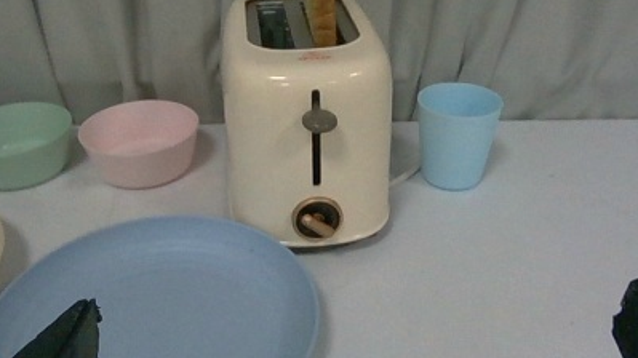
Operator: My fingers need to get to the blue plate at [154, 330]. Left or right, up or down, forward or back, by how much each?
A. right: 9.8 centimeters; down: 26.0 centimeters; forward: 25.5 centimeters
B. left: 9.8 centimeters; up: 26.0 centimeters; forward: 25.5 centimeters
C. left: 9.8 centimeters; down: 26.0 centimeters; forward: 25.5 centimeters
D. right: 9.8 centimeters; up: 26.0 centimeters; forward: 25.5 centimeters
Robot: C
